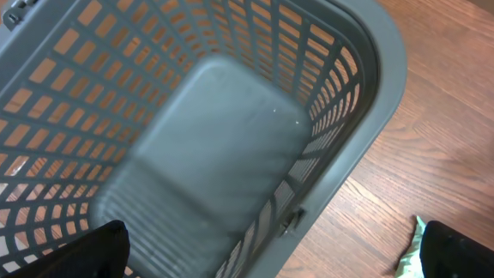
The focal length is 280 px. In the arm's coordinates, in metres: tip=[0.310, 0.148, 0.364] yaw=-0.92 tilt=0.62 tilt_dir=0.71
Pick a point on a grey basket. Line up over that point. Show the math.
Grey basket: pixel (218, 196)
Where the gripper would land: (278, 194)
Error right in the image: about -0.098 m
Error up in the image: about -0.003 m
Image right, in the arm's axes = (cos(yaw), sin(yaw)) = (cos(-0.92), sin(-0.92)) = (0.606, -0.796)
Image up, in the arm's axes = (-sin(yaw), cos(yaw)) = (0.796, 0.606)
Move = error right * image right + error up * image up = -0.098 * (0.606, -0.796) + (-0.003) * (0.796, 0.606) = (-0.062, 0.076) m
New position = tip + move = (0.310, 0.148) + (-0.062, 0.076) = (0.248, 0.224) m
Length of the move = sqrt((-0.062)^2 + 0.076^2) = 0.098 m
Lined up before moving (within 0.02 m)? 0.098 >= 0.02, so no
